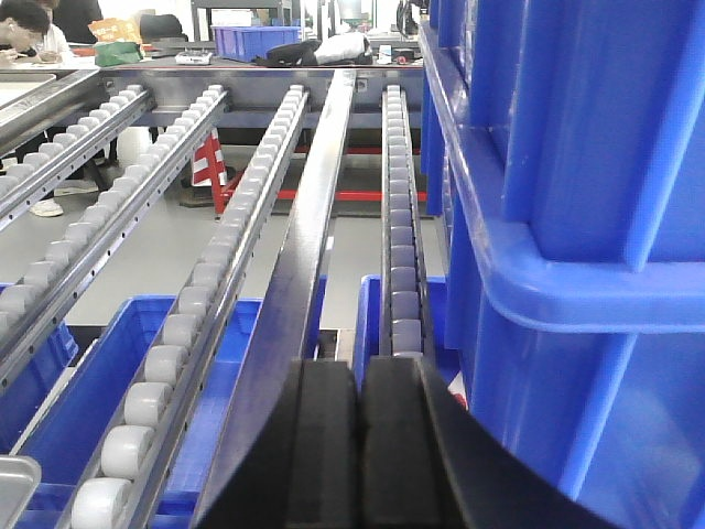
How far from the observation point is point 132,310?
1207mm

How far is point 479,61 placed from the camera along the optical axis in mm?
294

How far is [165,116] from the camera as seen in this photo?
3.562ft

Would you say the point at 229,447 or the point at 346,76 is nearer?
the point at 229,447

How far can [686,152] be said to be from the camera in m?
0.16

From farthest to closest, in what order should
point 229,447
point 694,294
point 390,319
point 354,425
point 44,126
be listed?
point 44,126
point 390,319
point 229,447
point 694,294
point 354,425

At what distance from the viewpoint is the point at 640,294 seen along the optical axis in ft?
0.54

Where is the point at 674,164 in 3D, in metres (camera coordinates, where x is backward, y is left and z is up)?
(-0.162, -0.095, 0.024)

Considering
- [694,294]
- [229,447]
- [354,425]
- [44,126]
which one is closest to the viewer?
[354,425]

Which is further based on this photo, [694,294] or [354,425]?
[694,294]

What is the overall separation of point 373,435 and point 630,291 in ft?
0.37

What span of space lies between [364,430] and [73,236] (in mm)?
568

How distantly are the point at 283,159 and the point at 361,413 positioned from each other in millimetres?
709

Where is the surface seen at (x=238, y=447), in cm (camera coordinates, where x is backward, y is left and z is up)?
(-28.2, 5.9, -10.5)

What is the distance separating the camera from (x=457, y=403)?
0.10 m

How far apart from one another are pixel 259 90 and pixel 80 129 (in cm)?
33.9

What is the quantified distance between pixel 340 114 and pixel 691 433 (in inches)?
28.56

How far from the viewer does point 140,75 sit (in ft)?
3.51

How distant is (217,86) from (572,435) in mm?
985

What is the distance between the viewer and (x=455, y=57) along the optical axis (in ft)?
1.50

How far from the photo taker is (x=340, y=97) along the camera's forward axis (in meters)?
0.95

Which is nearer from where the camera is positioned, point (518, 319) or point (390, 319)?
point (518, 319)

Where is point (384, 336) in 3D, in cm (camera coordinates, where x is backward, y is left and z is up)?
(-43.3, -2.6, -7.3)
